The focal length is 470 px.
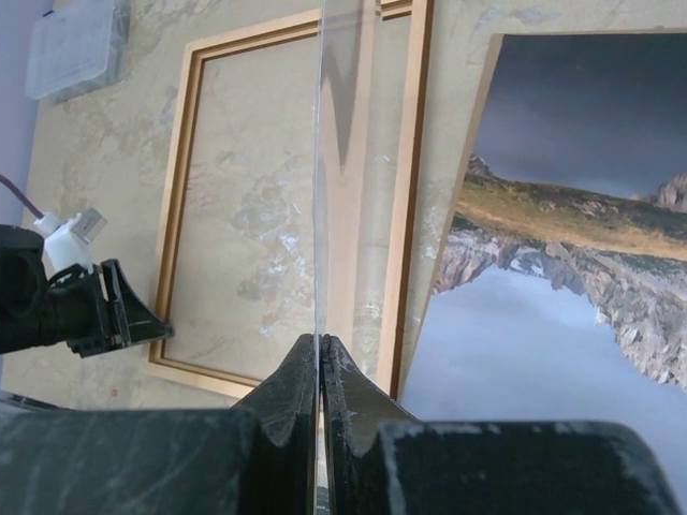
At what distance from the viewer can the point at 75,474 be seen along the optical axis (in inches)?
1.18

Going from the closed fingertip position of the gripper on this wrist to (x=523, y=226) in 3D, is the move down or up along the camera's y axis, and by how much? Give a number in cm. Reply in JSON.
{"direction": "up", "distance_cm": 5.4}

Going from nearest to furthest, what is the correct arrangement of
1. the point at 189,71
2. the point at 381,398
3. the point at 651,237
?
the point at 381,398, the point at 651,237, the point at 189,71

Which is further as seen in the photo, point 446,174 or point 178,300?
point 178,300

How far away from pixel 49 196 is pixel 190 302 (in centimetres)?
38.5

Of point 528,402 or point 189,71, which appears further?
point 189,71

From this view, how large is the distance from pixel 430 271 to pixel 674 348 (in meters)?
0.19

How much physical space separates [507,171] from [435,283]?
11.8 cm

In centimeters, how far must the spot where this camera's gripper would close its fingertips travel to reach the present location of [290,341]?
36.0

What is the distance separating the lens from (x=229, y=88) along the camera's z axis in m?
0.59

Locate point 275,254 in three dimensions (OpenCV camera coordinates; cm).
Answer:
(-7.7, -0.3, 52.2)

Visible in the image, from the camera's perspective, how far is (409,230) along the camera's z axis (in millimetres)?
448

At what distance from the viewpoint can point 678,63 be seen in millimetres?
366

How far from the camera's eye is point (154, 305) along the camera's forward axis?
595 mm

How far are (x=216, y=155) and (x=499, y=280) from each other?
14.87 inches

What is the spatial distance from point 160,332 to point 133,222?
183 mm

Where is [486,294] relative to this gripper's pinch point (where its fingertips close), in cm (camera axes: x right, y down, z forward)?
(13.1, 0.4, 26.0)

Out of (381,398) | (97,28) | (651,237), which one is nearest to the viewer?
(381,398)

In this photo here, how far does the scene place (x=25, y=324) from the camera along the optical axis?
16.67 inches

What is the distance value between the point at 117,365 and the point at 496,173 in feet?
1.76

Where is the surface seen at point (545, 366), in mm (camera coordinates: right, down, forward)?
(163, 88, 378)

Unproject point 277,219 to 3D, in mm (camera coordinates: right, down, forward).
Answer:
(-75, -43, 527)

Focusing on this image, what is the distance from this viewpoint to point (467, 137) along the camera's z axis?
0.44 meters

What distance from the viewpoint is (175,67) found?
647 millimetres

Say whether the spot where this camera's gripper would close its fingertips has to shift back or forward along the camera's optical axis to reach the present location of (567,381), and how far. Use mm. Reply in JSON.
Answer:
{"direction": "forward", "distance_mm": 222}

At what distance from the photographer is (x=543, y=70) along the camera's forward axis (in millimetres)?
412

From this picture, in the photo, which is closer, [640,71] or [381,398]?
[381,398]
